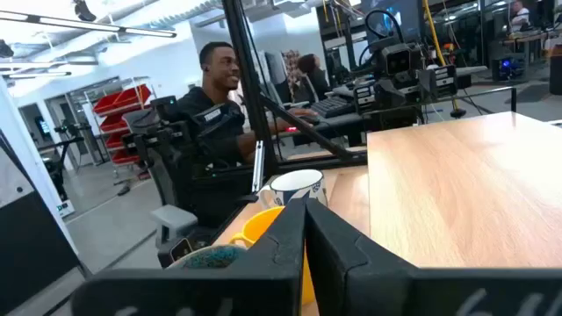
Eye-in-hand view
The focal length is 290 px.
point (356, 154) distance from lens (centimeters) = 79.4
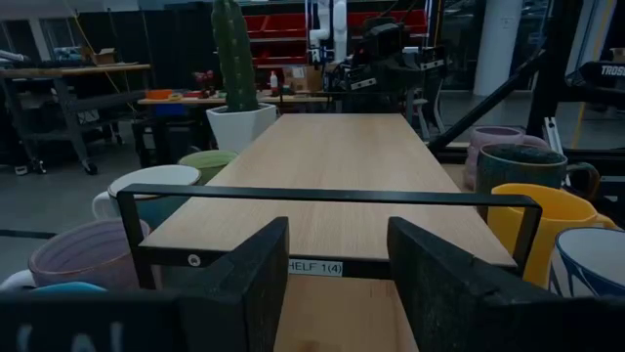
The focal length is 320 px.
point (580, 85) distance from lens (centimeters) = 59.1
